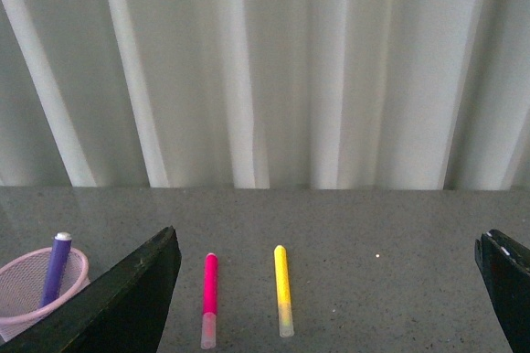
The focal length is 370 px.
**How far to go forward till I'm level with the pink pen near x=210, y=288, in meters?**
Approx. 0.224m.

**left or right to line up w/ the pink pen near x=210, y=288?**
Pretty sure it's left.

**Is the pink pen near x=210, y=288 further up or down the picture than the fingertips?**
The pink pen near x=210, y=288 is further down in the picture.

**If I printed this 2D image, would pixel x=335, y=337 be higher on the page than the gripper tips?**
No.

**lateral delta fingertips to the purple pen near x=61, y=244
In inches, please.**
Looks like 9.3in to the left.

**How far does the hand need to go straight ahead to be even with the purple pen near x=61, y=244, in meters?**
Something like 0.190m.

